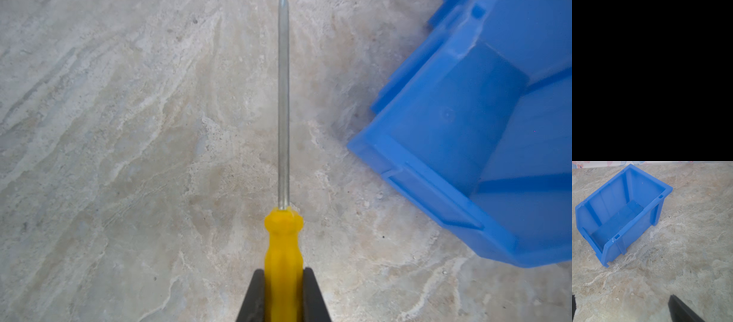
As far as I can tell, the blue bin @ (620, 217) is 14 in from the camera.
Pixel (597, 211) has a depth from the camera of 11 in.
As far as I can tell, pixel (585, 243) is 12 in from the camera.
Pixel (677, 263) lies at a distance from the blue bin @ (620, 217) of about 9 in.
Pixel (677, 263) appears at a camera distance of 12 in.
From the lens, pixel (572, 245) is about 11 in away.
From the viewpoint of this photo, pixel (627, 187) is 13 in away.
